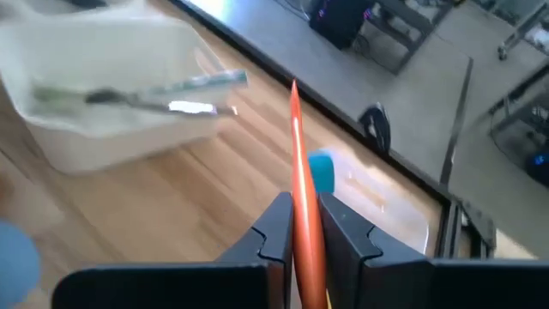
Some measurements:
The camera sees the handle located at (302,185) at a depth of 10 cm.
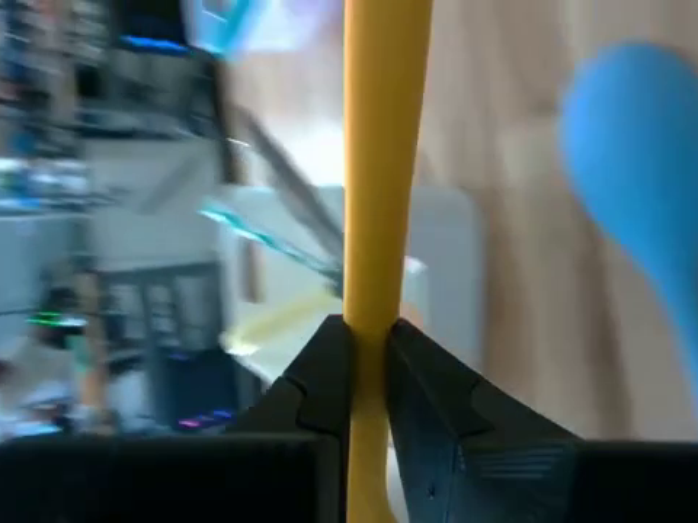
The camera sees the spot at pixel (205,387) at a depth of 283 cm.
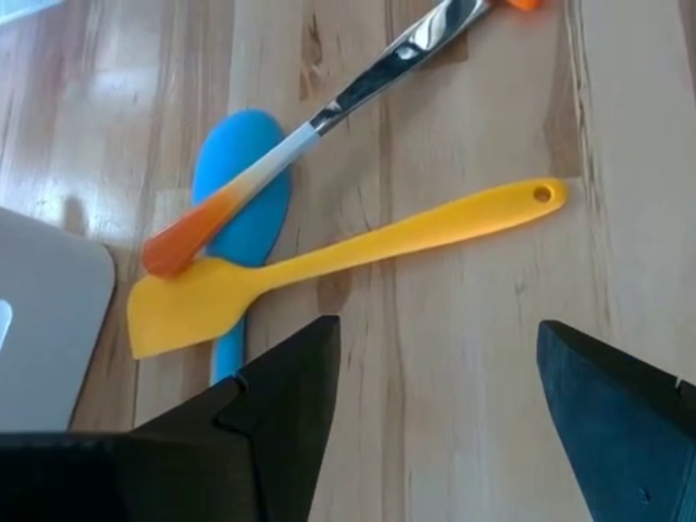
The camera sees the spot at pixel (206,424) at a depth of 6 cm.
